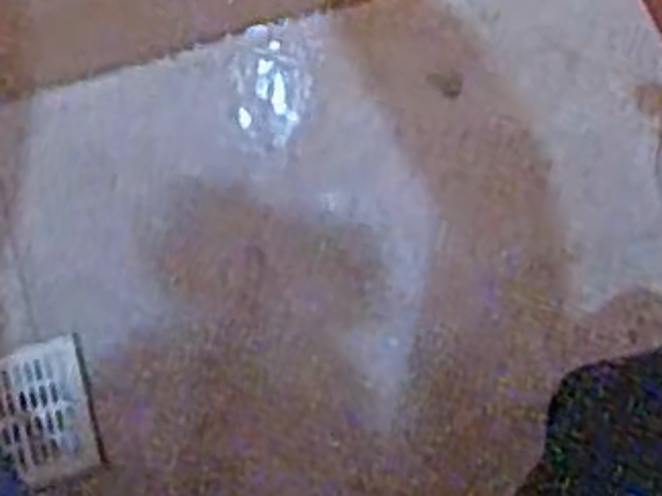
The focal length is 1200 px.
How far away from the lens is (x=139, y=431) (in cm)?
85.5

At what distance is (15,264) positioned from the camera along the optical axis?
873mm

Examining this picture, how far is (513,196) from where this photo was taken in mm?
884

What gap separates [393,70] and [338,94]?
4.6 cm

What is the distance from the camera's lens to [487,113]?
88.9cm

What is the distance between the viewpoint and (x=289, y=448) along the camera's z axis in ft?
2.790

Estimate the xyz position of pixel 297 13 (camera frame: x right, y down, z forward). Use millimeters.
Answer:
(-25, -176, 892)

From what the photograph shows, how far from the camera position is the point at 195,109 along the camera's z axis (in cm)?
88.5

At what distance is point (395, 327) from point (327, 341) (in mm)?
50

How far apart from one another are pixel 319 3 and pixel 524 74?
0.161 m

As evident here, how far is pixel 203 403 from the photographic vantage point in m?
0.860

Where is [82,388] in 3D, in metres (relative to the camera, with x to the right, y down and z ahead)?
(-0.176, 0.100, 0.859)

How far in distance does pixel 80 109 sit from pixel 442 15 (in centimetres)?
27.9

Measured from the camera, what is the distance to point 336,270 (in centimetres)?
87.6

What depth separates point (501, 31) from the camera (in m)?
0.886

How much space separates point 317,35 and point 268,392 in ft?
0.878

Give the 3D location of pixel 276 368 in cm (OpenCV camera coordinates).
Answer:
(-3.9, 8.6, 86.5)

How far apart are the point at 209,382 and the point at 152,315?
6.4 cm
